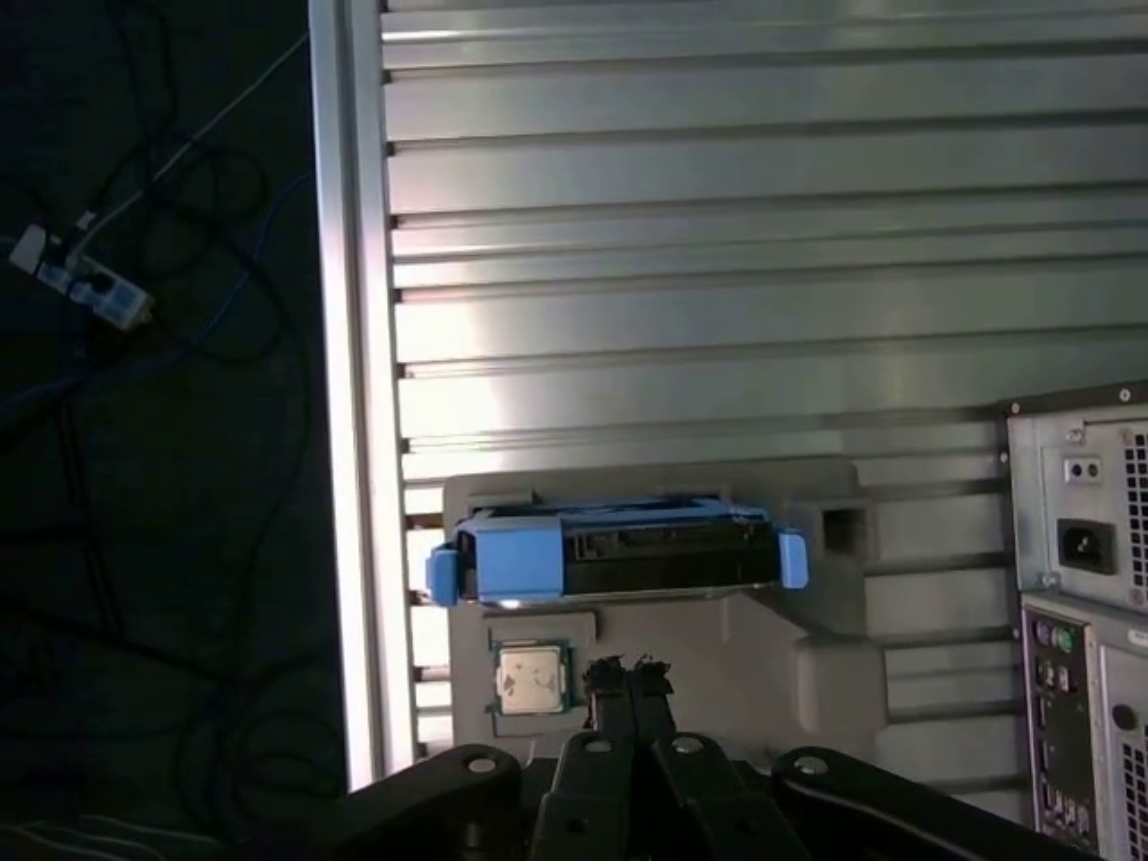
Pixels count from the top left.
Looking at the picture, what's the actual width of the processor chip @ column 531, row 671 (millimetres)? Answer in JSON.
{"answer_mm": 34}
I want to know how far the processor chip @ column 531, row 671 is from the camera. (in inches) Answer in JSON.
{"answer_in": 13.7}
